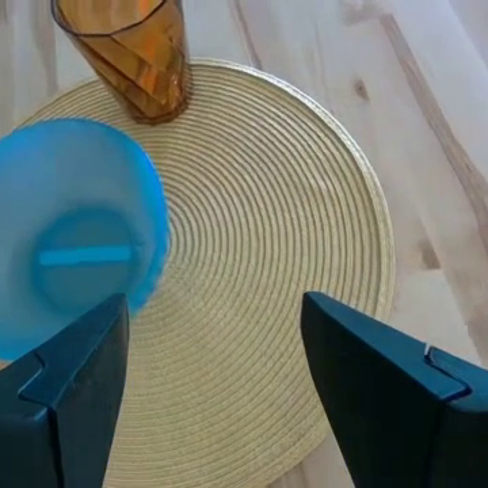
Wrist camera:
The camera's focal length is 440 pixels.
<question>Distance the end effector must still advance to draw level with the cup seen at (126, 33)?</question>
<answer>The cup seen at (126, 33) is 0.208 m ahead.</answer>
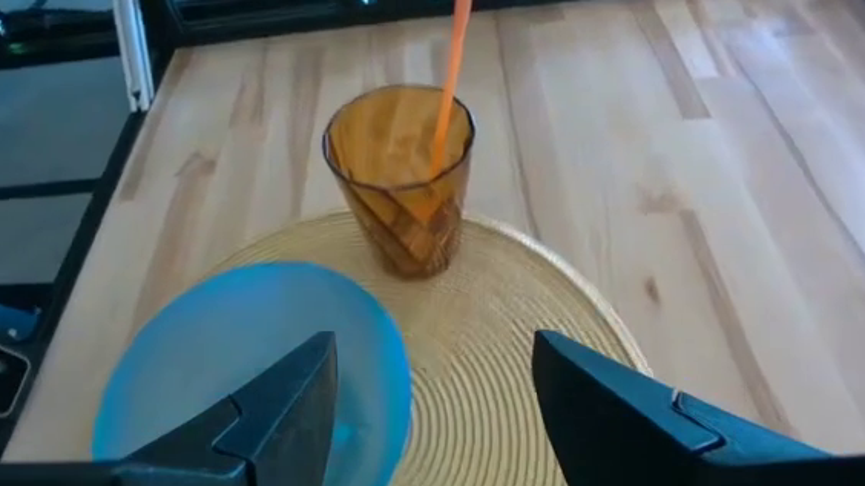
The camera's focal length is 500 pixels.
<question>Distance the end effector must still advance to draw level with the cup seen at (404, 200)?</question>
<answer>The cup seen at (404, 200) is 0.176 m ahead.</answer>
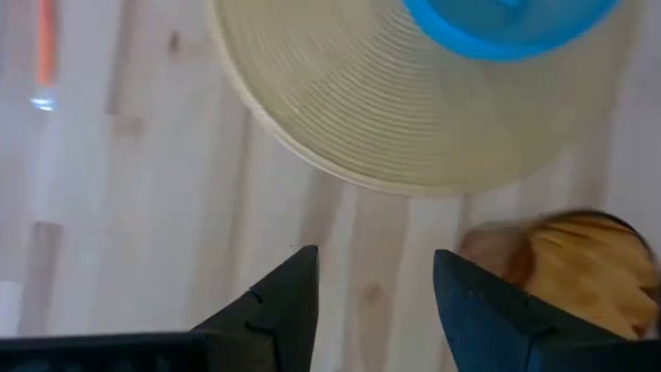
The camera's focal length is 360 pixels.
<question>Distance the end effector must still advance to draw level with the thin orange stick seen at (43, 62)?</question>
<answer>The thin orange stick seen at (43, 62) is 0.212 m ahead.</answer>
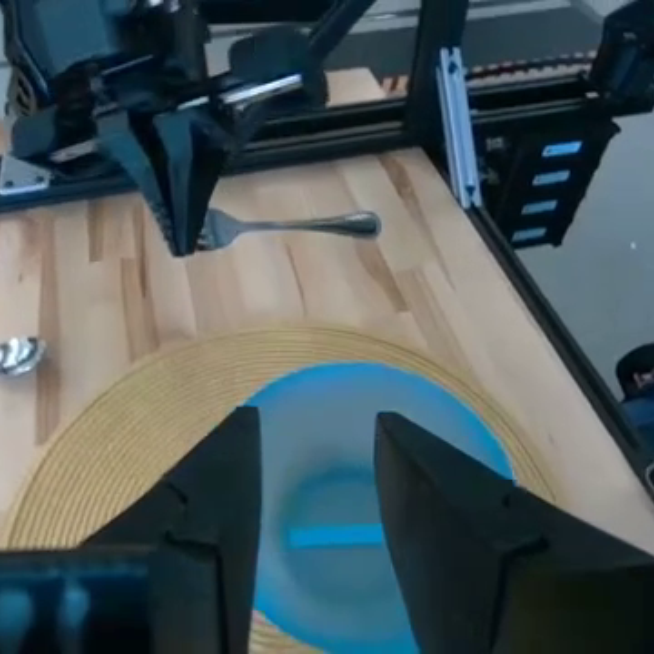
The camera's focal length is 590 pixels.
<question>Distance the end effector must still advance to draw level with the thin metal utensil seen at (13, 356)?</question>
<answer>The thin metal utensil seen at (13, 356) is 0.324 m ahead.</answer>
